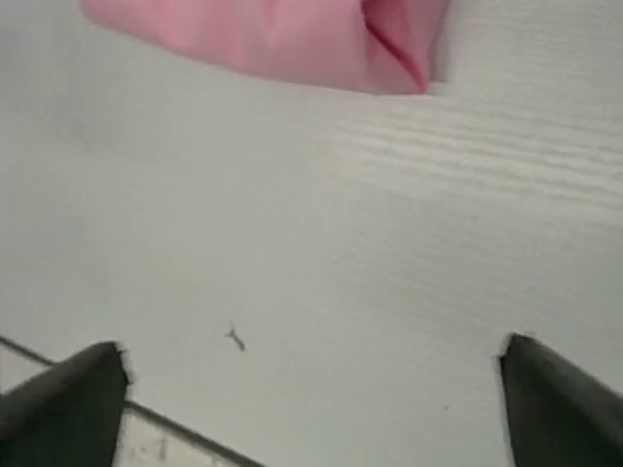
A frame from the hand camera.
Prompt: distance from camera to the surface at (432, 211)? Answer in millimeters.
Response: 296 mm.

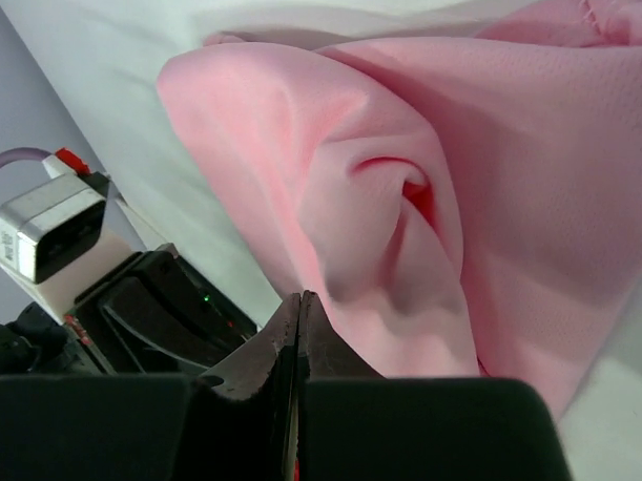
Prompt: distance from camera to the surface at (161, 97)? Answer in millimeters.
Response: 190 mm.

